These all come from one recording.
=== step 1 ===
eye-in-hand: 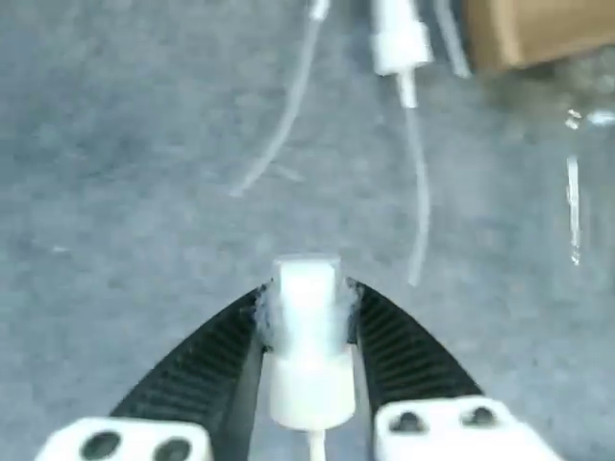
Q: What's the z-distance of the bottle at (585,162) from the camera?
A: It's 21.1 centimetres away.
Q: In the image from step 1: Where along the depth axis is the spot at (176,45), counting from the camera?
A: Roughly 20.6 centimetres.
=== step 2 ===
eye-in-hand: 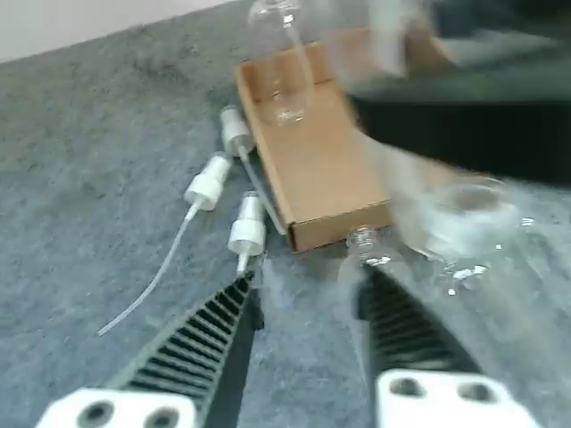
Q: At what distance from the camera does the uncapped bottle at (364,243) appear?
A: Somewhere near 24.9 centimetres.
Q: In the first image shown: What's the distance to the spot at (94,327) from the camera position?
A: I'd say 26.5 centimetres.
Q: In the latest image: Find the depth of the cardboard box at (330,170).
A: That's 30.5 centimetres.
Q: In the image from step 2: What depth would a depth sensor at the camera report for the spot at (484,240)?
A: Depth: 26.7 centimetres.
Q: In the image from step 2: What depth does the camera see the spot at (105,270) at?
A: Maybe 28.3 centimetres.
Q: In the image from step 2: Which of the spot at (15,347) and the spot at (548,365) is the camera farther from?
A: The more distant is the spot at (15,347).
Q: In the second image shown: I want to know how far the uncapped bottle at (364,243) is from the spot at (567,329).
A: approx 12.6 centimetres
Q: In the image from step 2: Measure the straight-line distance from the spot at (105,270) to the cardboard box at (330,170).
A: About 17.7 centimetres.
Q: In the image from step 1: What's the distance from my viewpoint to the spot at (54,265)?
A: About 25.2 centimetres from the camera.
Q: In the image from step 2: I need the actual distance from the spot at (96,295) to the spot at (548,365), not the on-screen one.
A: Around 28.0 centimetres, point to point.
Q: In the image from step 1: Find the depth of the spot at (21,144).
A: 22.9 centimetres, roughly.
